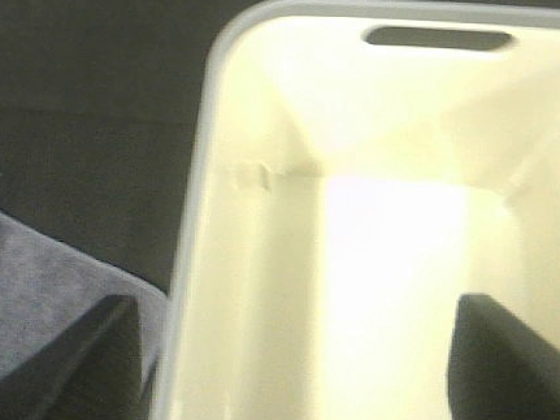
[INFO] Euclidean the empty cream basket at 424,273–point 417,164: 87mm
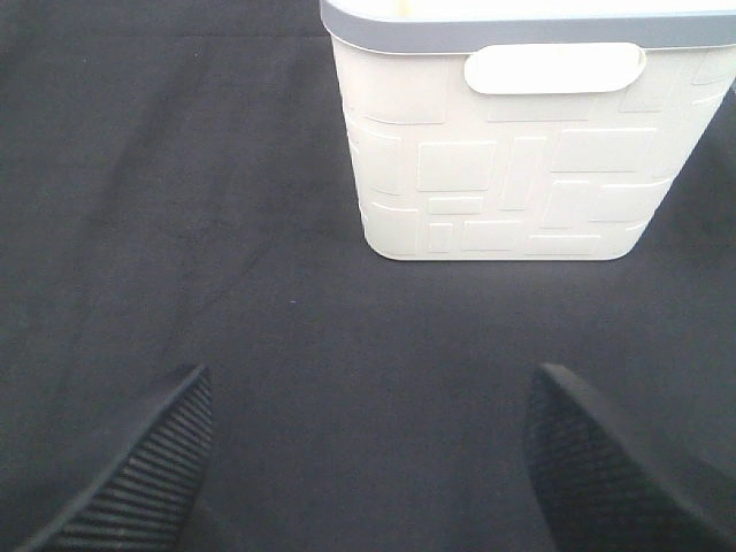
[INFO] Euclidean the white basket at 518,151–point 582,230: 108mm
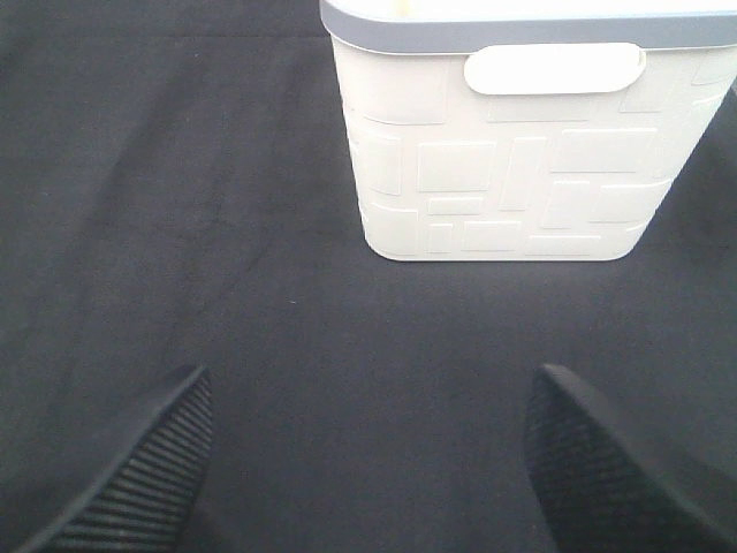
[INFO] Euclidean point 43,85–the cream bin at 519,150: 582mm
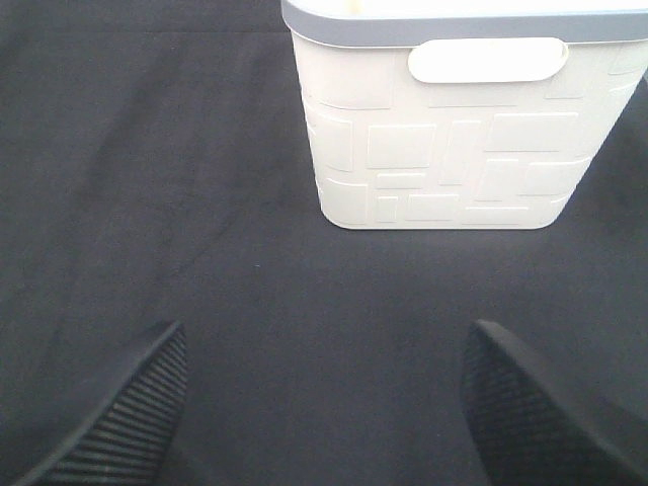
[INFO] Euclidean the handle cutout at 486,60–point 276,101: 345mm
